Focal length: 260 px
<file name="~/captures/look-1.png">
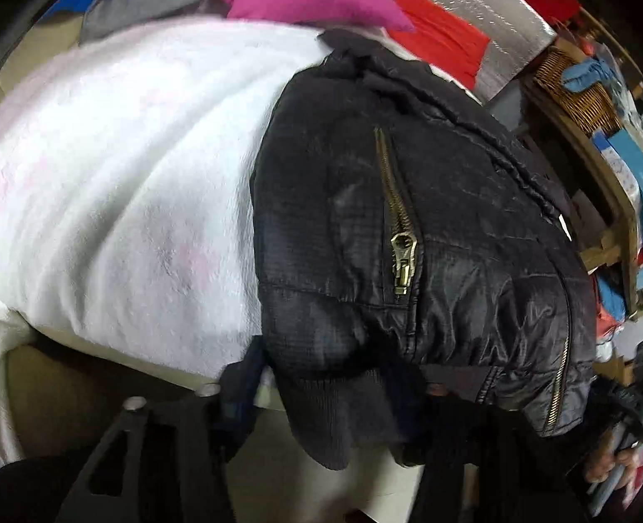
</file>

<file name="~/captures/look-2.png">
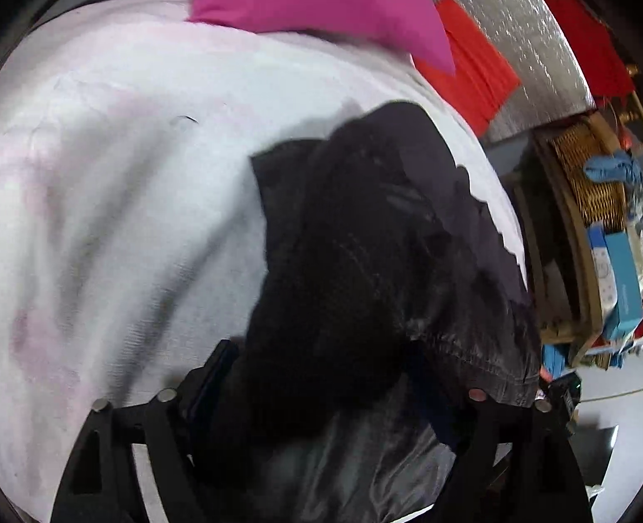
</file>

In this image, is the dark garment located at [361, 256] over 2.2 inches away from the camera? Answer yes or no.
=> yes
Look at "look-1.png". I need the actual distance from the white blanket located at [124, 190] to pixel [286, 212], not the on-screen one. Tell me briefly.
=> Close to 4.4 inches.
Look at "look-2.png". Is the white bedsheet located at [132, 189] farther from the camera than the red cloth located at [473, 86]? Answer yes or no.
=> no
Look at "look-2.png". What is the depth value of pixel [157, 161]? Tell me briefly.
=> Estimated at 4.7 inches.
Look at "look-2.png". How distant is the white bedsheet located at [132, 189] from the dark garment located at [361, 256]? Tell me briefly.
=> Just about 5.1 inches.
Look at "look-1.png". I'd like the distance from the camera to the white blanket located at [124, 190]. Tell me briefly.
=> I'd estimate 4.8 inches.
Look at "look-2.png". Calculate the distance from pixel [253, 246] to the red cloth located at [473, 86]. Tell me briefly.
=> Around 33.0 inches.
